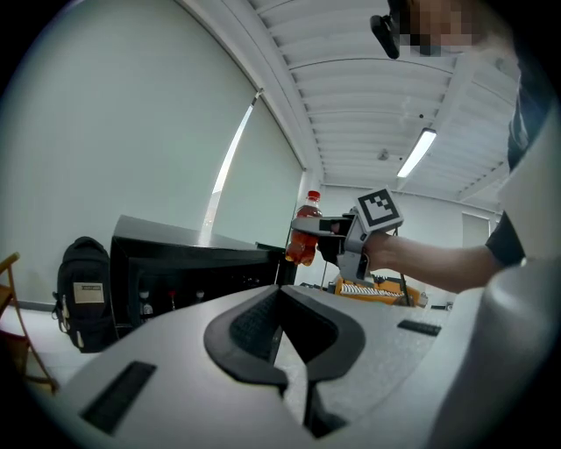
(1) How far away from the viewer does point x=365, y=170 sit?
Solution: 2.71 m
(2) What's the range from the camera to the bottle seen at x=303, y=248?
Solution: 0.24 m
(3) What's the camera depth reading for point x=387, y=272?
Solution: 2.61 m
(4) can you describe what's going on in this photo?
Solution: a person is reaching over a light-coloured table with a hand-held gripper that has a black and white square marker on it, next to a red-capped bottle. there's a dark open-fronted unit and a black backpack off to the left, with large pale blinds behind them. the room has a white ceiling with a bright light on it.
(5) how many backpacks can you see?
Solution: just one
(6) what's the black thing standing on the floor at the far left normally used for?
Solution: it's a backpack, used for carrying your stuff around on your back.
